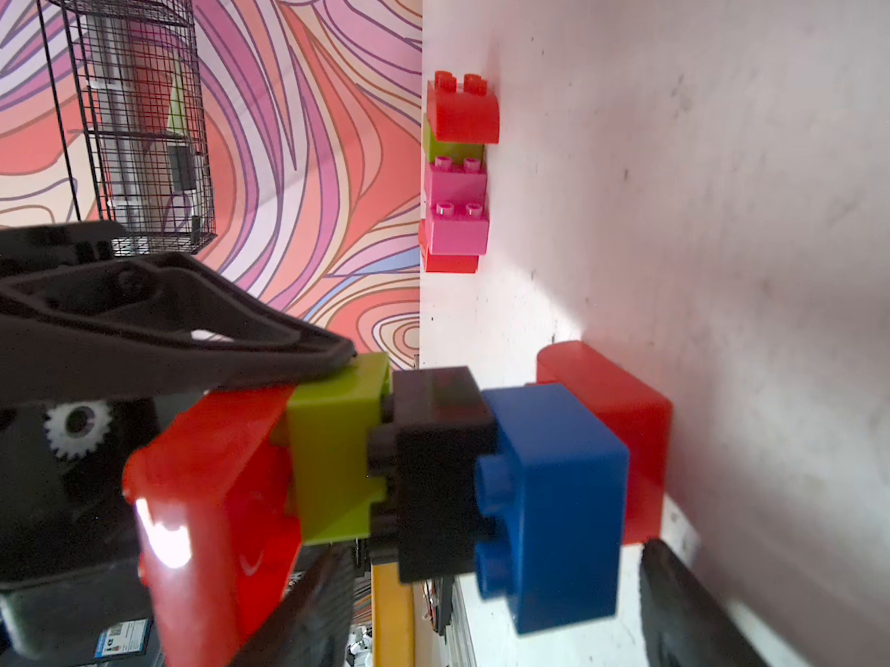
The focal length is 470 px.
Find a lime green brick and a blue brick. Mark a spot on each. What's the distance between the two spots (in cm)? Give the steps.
Lime green brick: pixel (335, 411), depth ≈ 9.9 cm
Blue brick: pixel (552, 486), depth ≈ 7.9 cm
Offset in the image plane ≈ 4.5 cm
Depth offset = 9.9 − 7.9 = 2.0 cm
Distance = √(offset in the image plane² + depth offset²) = √(4.5² + 2.0²) = 4.9 cm
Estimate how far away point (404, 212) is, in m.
0.710
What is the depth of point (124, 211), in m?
0.575
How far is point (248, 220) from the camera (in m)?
0.664
